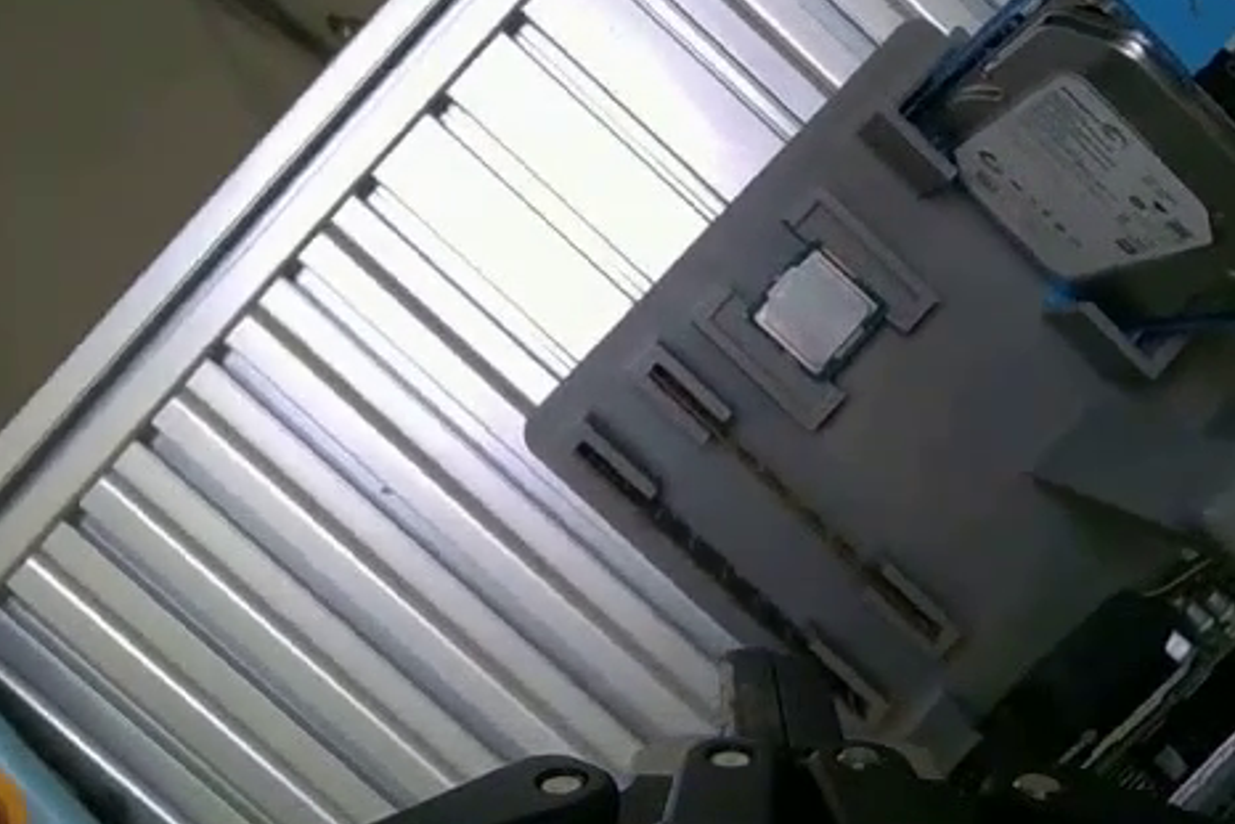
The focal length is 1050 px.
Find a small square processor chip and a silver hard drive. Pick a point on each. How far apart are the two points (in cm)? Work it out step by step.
Small square processor chip: at (814, 313), depth ≈ 35.9 cm
Silver hard drive: at (1119, 189), depth ≈ 27.8 cm
Offset in the image plane ≈ 7.7 cm
Depth offset = 35.9 − 27.8 = 8.1 cm
Distance = √(offset in the image plane² + depth offset²) = √(7.7² + 8.1²) = 11.2 cm
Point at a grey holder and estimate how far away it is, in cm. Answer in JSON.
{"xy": [960, 464], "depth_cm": 37.4}
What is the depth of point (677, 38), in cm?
37.2
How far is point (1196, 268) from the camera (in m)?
0.281
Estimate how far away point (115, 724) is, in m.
0.380
